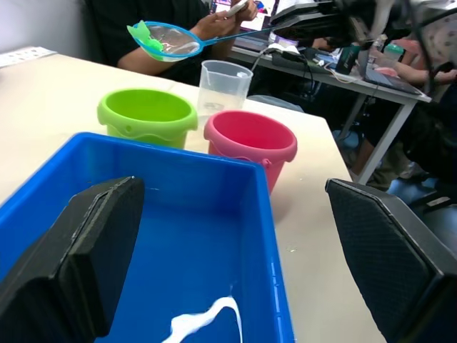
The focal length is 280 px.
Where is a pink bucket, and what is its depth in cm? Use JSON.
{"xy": [240, 135], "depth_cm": 40.8}
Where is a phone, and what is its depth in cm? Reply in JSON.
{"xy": [233, 10], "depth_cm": 76.5}
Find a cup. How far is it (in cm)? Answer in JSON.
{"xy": [224, 80], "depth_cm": 50.7}
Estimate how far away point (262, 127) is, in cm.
41.0
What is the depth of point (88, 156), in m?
0.30
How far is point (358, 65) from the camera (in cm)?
120.6
